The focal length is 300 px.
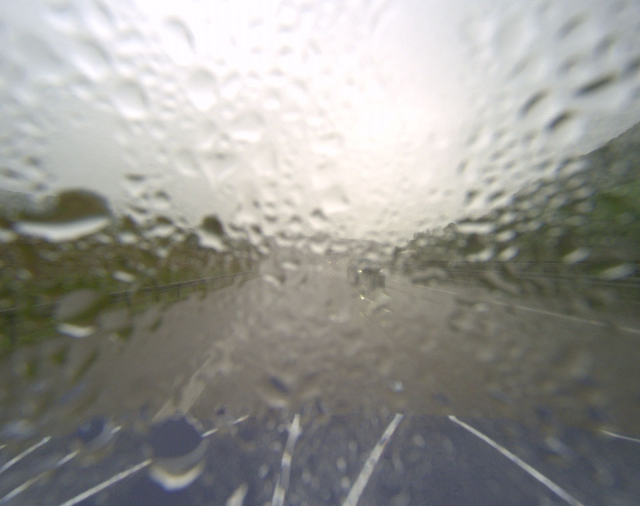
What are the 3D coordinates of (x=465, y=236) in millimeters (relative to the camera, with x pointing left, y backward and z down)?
(-33395, -73165, -3582)

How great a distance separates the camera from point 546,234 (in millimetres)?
45087

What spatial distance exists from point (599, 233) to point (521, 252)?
14384mm

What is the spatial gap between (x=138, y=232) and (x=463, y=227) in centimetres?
7024

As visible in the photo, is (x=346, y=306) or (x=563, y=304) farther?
(x=563, y=304)

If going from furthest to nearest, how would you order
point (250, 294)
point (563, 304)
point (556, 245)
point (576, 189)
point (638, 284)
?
point (576, 189), point (556, 245), point (250, 294), point (563, 304), point (638, 284)

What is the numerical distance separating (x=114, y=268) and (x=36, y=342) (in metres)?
11.9

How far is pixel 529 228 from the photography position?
51.3 m

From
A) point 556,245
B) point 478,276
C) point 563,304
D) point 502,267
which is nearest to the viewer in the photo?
point 563,304

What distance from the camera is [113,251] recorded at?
1982cm

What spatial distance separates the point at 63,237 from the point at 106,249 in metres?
2.61

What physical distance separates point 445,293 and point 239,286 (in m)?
13.3

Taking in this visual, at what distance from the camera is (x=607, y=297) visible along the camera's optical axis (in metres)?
10.7

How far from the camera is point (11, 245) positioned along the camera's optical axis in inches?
508

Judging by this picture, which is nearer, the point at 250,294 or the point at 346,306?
the point at 346,306

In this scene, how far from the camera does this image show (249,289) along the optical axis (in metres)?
18.0

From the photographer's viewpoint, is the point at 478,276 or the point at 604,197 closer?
the point at 478,276

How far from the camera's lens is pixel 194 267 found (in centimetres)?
2753

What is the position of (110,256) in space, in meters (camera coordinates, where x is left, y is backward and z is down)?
(13.39, -18.08, 0.27)

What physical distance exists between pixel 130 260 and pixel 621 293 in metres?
24.6

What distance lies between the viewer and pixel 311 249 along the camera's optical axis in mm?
3104

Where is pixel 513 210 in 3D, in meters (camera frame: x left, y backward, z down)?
(-38.18, -63.70, -8.26)

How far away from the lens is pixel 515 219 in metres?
56.9
